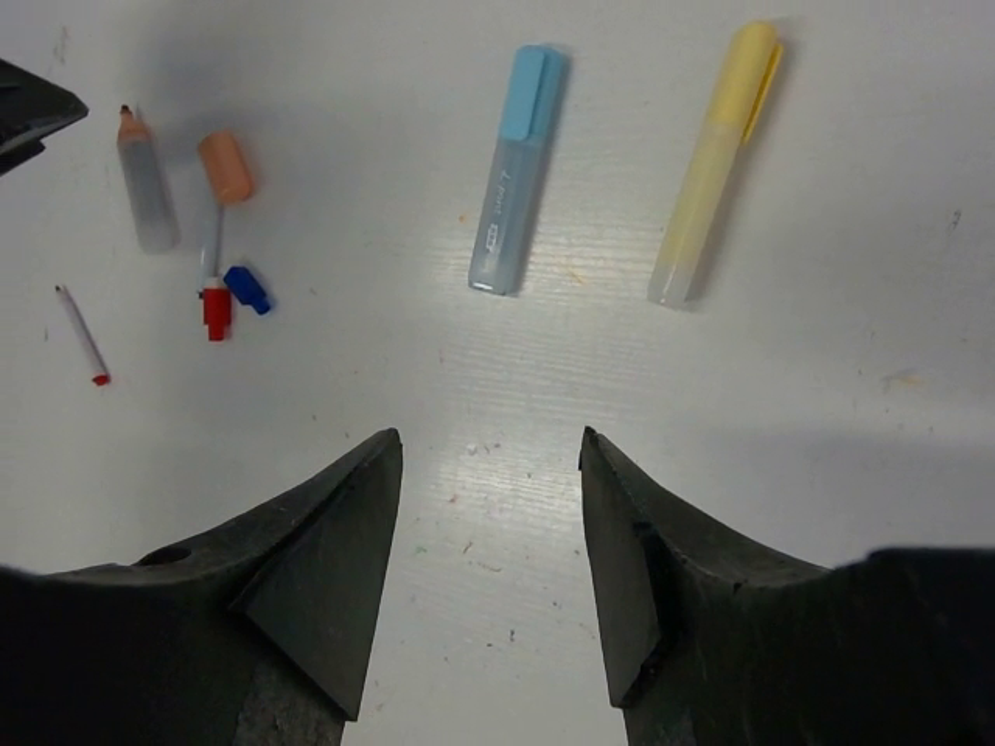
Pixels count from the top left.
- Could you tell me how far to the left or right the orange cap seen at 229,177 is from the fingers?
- 16.5 cm to the left
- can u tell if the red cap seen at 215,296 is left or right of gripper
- left
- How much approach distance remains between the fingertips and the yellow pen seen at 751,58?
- about 16.8 cm
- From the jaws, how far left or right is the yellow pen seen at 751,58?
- 10.0 cm to the right
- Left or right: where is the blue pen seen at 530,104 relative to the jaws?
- right
